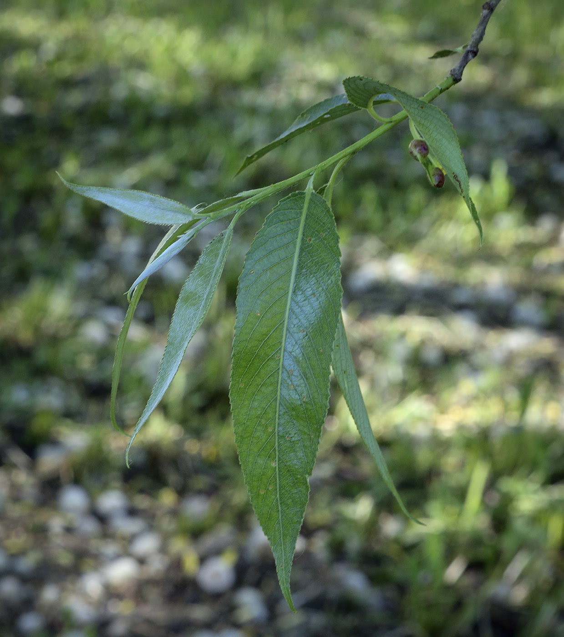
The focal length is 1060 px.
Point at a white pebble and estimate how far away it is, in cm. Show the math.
Position in the image: (215, 576)
Edges: (195, 576), (234, 575)
Apparent size = √((234 − 195)² + (576 − 575)²) = 39 px
Real size ≈ 3.0 cm
Depth = focal length × real size / apparent size = 1060 × 3.0 / 39 = 81.5 cm
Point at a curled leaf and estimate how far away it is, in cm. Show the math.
Position in the image: (428, 131)
Edges: (359, 76), (483, 238)
Apparent size = √((483 − 359)² + (238 − 76)²) = 204 px
Real size ≈ 5.3 cm
Depth = focal length × real size / apparent size = 1060 × 5.3 / 204 = 27.5 cm
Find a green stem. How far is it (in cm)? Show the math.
Position in the image: (337, 155)
Edges: (211, 216), (454, 83)
Apparent size = √((454 − 211)² + (216 − 83)²) = 277 px
Real size ≈ 7.6 cm
Depth = focal length × real size / apparent size = 1060 × 7.6 / 277 = 29.1 cm
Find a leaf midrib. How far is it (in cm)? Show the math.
Position in the image: (282, 359)
Edges: (284, 568), (310, 189)
Apparent size = √((310 − 284)² + (568 − 189)²) = 380 px
Real size ≈ 10.1 cm
Depth = focal length × real size / apparent size = 1060 × 10.1 / 380 = 28.2 cm
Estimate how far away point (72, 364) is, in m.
1.027
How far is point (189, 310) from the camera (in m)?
0.280
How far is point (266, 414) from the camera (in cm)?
28.3
